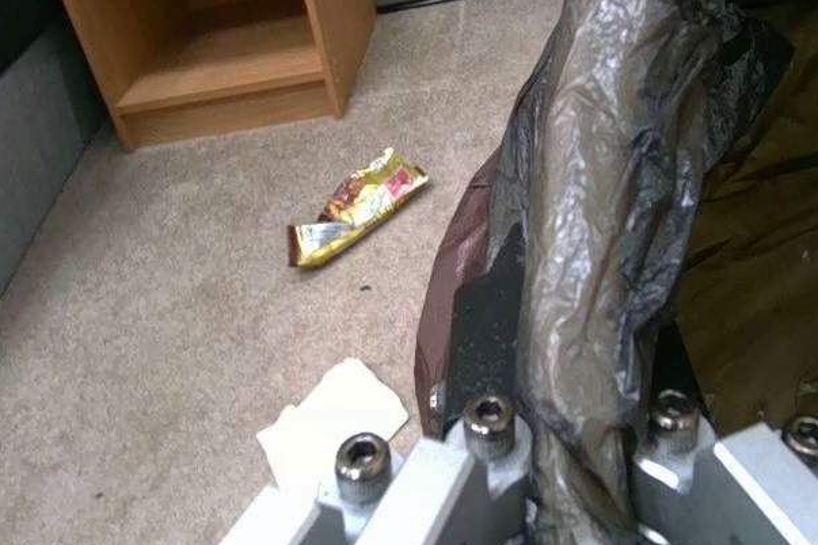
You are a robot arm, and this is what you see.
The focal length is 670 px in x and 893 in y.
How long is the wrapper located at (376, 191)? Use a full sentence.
The longest visible dimension of the wrapper located at (376, 191) is 18.9 centimetres.

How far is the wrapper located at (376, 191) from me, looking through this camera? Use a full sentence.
In camera coordinates, the wrapper located at (376, 191) has a depth of 85.6 centimetres.

